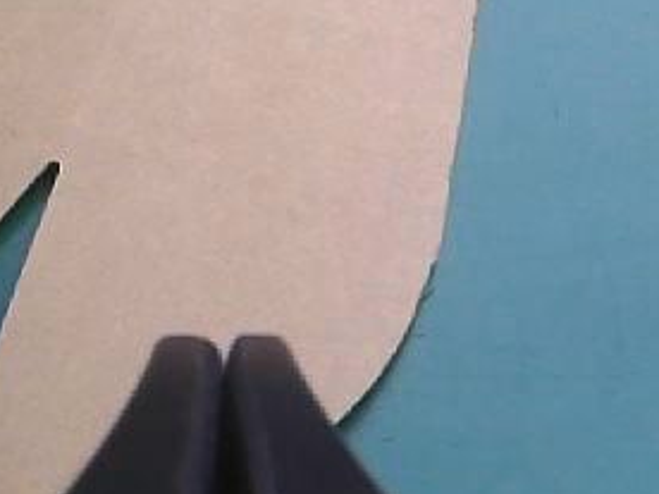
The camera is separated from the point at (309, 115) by 12.5 in.
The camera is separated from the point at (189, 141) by 12.1 in.
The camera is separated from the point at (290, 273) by 11.4 in.
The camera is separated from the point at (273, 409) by 4.1 in.
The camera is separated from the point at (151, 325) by 11.0 in.
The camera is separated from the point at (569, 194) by 12.4 in.
